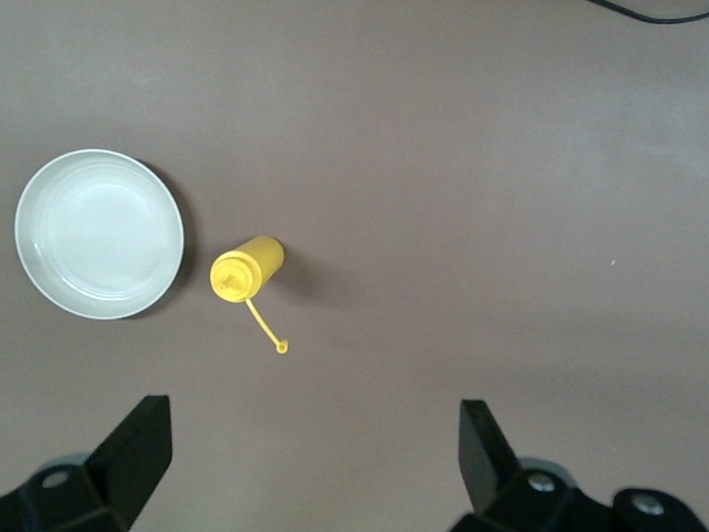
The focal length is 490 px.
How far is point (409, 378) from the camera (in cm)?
59.7
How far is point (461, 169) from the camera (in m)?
0.566
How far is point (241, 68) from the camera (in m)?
0.560
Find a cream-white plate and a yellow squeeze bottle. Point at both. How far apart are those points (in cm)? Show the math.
Cream-white plate: at (98, 219), depth ≈ 58.0 cm
Yellow squeeze bottle: at (242, 270), depth ≈ 43.7 cm
Offset in the image plane ≈ 20.8 cm
Depth offset = 58.0 - 43.7 = 14.3 cm
Straight-line distance = √(offset in the image plane² + depth offset²) = √(20.8² + 14.3²) = 25.2 cm
